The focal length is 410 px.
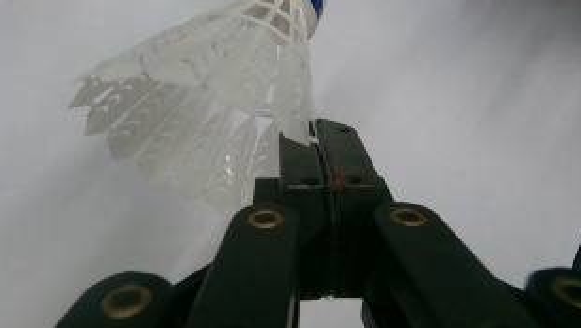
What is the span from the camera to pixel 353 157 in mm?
103

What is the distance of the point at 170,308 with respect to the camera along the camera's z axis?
61 millimetres

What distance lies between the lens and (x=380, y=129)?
0.213 m

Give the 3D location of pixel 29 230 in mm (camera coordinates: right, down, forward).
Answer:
(-108, 28, 168)

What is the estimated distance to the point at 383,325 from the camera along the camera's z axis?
77 mm

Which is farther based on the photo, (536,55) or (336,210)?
(536,55)

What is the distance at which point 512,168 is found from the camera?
0.223 meters

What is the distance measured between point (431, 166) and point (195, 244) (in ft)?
0.410

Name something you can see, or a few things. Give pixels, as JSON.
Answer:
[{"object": "shuttlecock", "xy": [214, 97]}]

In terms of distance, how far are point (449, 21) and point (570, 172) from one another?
0.110 m

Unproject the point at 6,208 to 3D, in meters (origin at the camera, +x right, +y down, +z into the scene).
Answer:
(-0.118, 0.018, 0.169)

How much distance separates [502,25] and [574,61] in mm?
51

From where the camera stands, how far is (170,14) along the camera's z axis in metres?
0.205

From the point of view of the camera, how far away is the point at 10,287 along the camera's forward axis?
162mm

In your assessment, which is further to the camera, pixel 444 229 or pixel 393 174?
pixel 393 174

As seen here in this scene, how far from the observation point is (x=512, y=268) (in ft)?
0.684

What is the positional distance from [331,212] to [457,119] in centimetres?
16.3

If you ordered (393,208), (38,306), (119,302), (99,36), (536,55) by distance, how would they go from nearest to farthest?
(119,302), (393,208), (38,306), (99,36), (536,55)
